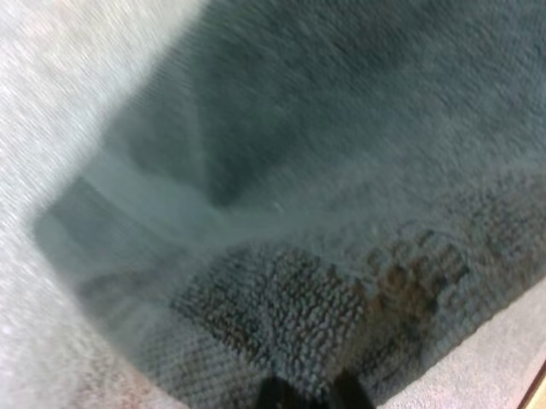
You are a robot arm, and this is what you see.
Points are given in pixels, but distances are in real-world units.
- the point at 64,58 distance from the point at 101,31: 0.022 m.
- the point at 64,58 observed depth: 0.246 m.
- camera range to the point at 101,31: 0.247 m.
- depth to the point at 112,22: 0.247 m.
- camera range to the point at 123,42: 0.250 m.
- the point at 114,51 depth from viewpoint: 0.250 m.
